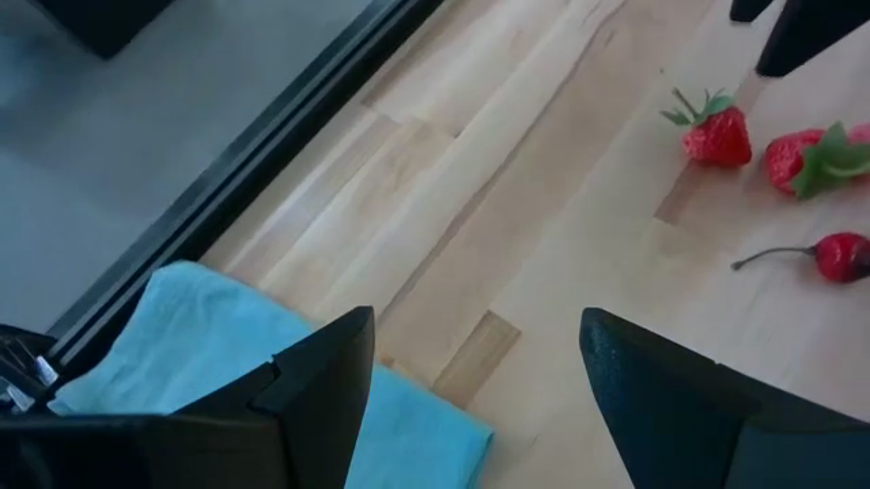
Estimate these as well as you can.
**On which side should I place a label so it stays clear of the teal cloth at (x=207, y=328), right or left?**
right

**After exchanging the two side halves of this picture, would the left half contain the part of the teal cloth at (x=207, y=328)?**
no

